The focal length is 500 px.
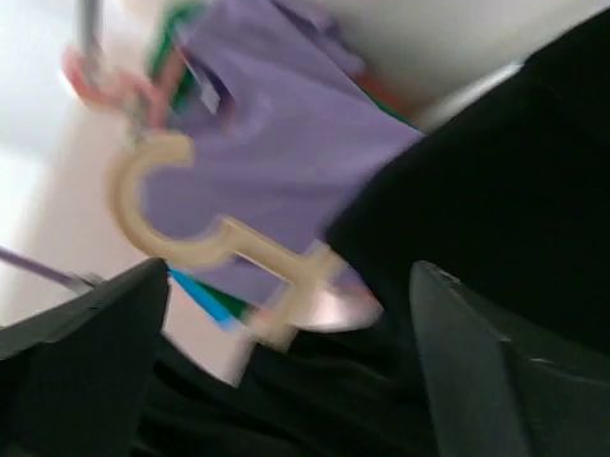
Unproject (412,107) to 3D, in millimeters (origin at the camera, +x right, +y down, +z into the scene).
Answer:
(183, -205, 839)

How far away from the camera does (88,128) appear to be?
2.756 ft

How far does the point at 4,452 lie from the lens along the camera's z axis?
71mm

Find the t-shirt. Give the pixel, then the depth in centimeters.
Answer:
(551,183), 22.3 centimeters

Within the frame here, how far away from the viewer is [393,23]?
698 millimetres

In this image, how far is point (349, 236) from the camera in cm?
25.6

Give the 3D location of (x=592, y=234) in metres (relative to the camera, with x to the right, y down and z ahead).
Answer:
(0.128, 0.003, 0.221)

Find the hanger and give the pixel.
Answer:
(126, 199)

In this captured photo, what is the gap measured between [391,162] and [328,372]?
0.145m

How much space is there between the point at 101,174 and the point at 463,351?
844mm

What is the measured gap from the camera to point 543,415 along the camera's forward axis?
66 millimetres

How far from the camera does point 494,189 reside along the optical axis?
22.9cm

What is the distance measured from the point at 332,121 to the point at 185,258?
0.490 m

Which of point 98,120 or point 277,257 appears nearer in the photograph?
point 277,257

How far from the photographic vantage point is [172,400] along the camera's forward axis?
32.3 cm

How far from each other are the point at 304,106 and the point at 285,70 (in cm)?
5.6

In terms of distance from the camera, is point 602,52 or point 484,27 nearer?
point 602,52

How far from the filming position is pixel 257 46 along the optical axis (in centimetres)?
69.0

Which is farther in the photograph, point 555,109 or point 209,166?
point 209,166
